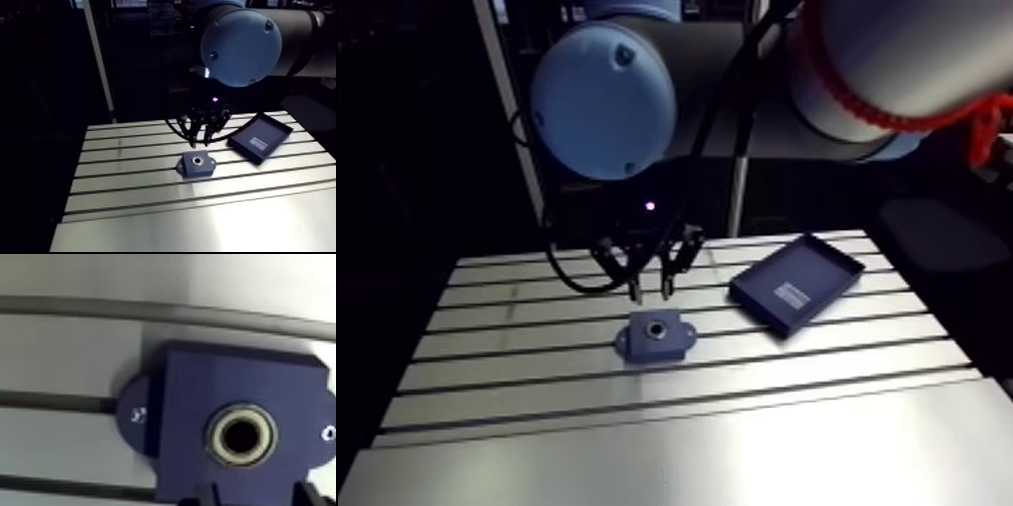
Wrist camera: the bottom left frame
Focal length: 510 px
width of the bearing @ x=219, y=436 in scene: 3.2 cm
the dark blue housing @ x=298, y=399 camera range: 23.1 cm
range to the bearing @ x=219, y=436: 23.7 cm
